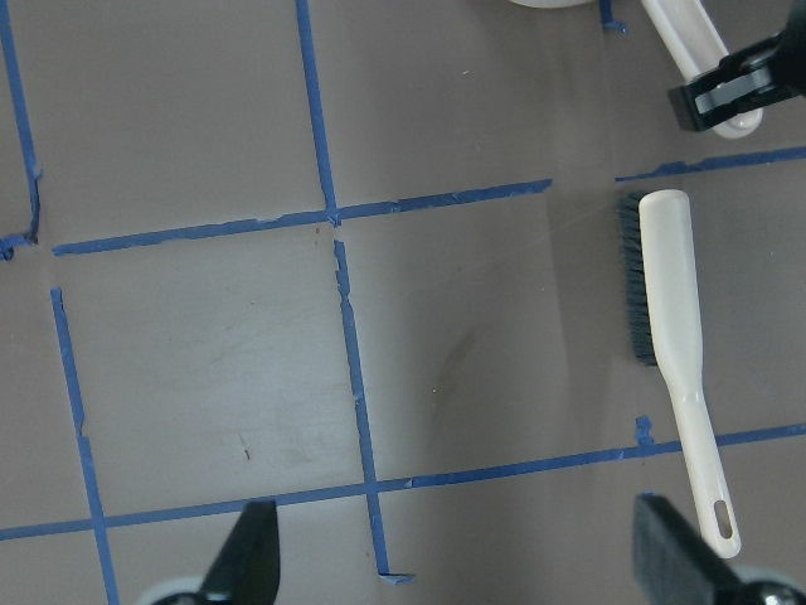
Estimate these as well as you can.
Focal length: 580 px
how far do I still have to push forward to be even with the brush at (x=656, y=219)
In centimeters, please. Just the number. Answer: 29.3
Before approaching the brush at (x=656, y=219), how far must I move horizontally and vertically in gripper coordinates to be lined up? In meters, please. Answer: right by 0.174, up by 0.089
